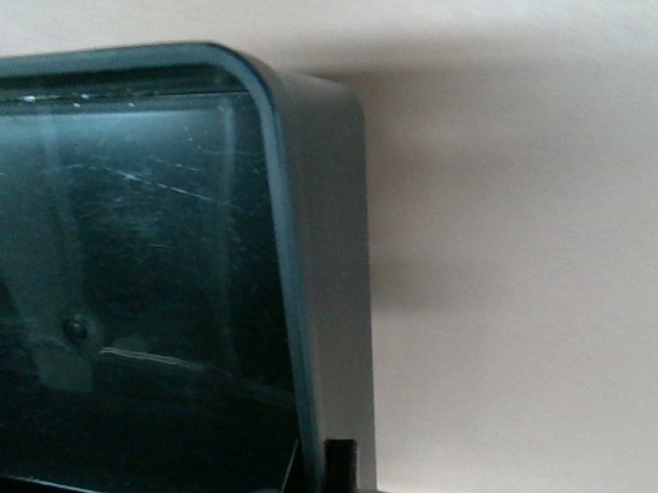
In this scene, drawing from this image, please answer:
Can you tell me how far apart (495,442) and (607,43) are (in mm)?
223

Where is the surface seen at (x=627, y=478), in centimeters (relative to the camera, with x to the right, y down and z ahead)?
(17.8, 13.8, 28.9)

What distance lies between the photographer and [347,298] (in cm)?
16.6

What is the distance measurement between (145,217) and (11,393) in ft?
0.482

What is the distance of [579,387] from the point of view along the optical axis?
0.901ft

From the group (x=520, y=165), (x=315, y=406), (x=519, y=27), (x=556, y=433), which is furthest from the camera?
(x=556, y=433)

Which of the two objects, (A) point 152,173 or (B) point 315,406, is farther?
(A) point 152,173

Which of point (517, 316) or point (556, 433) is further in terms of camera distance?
point (556, 433)

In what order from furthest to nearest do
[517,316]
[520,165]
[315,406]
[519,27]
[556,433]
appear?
[556,433], [517,316], [520,165], [519,27], [315,406]

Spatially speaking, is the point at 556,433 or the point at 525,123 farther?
the point at 556,433

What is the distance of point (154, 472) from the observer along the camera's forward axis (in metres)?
0.283

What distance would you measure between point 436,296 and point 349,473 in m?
0.156

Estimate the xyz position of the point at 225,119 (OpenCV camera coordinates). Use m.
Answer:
(-0.041, -0.051, 0.215)

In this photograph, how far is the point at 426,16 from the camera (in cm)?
22.9

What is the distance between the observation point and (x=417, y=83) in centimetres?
24.0

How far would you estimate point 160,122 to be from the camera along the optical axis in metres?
0.224

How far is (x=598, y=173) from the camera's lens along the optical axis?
0.233 m

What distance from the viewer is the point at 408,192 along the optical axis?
26.0 centimetres

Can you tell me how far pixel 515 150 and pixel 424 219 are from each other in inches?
2.15

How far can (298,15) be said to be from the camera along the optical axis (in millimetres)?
243

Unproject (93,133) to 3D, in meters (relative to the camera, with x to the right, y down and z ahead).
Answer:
(-0.102, -0.049, 0.234)

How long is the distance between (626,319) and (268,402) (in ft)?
0.613

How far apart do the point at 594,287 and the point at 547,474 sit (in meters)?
0.130
